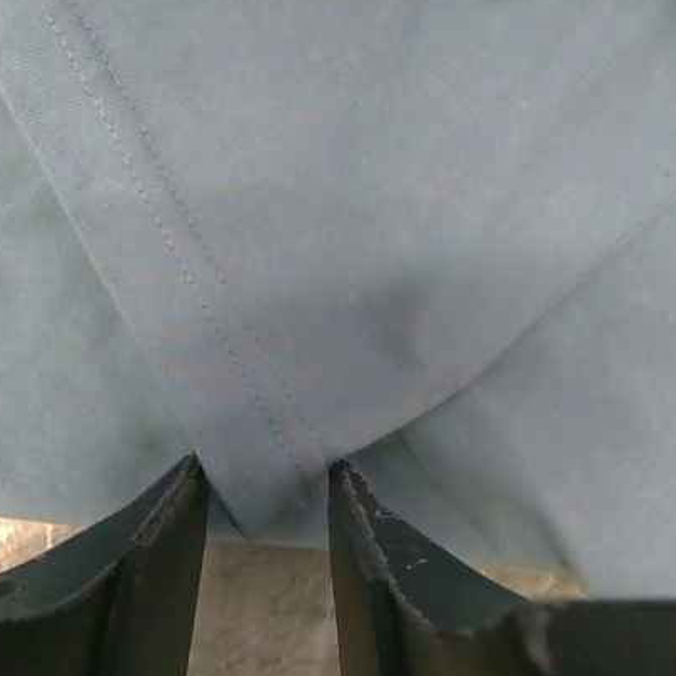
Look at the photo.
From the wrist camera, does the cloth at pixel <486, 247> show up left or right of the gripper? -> Right.
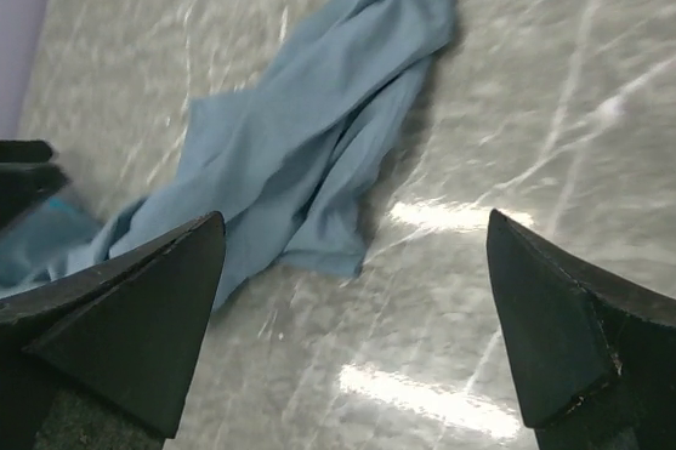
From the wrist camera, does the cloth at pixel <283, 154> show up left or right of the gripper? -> Left.
